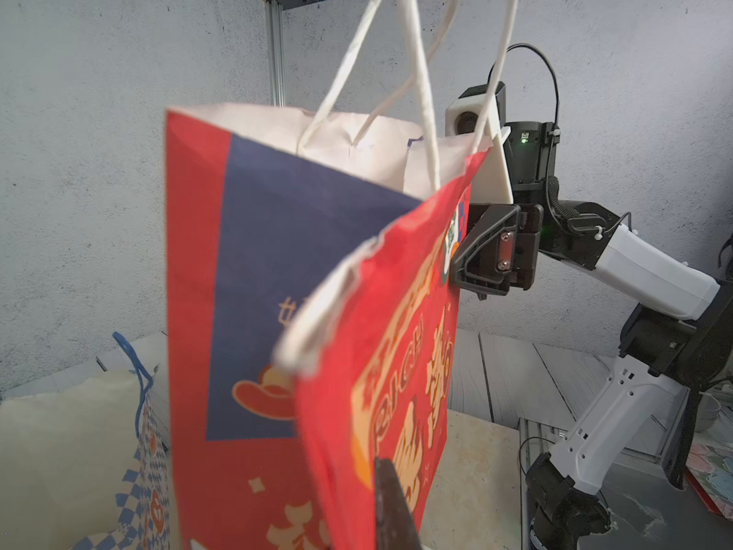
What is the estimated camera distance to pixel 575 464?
1.439 feet

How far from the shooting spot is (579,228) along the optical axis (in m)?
0.322

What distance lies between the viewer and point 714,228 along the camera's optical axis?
572 mm

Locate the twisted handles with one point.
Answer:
[422, 95]

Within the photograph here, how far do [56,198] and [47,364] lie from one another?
245mm

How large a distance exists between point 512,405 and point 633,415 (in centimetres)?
38.8

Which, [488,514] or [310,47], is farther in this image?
[310,47]

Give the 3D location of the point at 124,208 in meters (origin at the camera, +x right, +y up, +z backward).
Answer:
(-0.437, 0.110, -0.556)

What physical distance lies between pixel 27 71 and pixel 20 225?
193 mm

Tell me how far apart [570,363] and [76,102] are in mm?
1044

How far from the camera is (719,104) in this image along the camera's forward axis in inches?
21.18

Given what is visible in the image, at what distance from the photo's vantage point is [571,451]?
1.476 ft

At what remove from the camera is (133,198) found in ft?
1.863

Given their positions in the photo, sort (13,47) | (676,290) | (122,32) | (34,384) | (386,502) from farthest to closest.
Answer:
(122,32), (34,384), (13,47), (676,290), (386,502)

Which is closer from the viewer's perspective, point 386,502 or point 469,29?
point 386,502

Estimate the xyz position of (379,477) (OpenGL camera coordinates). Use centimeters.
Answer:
(0.3, -4.5, -7.1)

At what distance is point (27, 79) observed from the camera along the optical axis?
42.6 centimetres

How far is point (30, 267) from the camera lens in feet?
1.475
